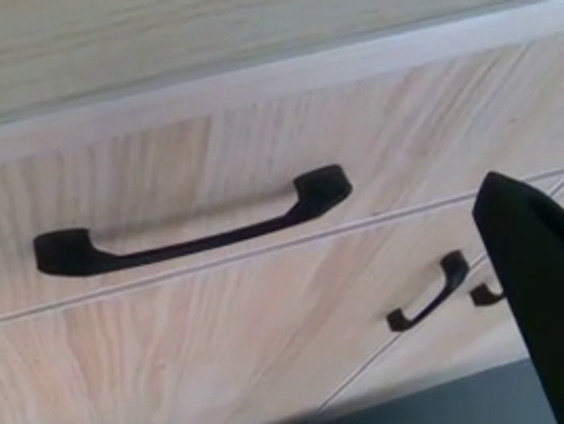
1. What's the range from the camera to pixel (7, 404) (centimetres)? Just the number.
39.0
2. Camera-to-black handle located at (202, 242) range (centimetres)? Just the number.
25.0
3. By how much does the camera's distance to pixel (359, 282) exceed its distance to pixel (521, 139) (centimetres)? Just the number.
10.4
4. How much farther off is pixel (290, 124) than pixel (196, 47) (centimetres)? Just the number.
3.3
5. Work out how far pixel (133, 160) is from the camera's viewpoint. [centimetres] Just the number.
20.7
6. For this image, determine the depth of pixel (53, 397). [centimetres] Just the number.
41.3
7. Measure the black handle located at (202, 242) to pixel (521, 139), straight line. [centimetres] Just the number.
15.0
8. Checking: how far is pixel (290, 124) from pixel (359, 282) (centimetres)? Just the number.
20.8
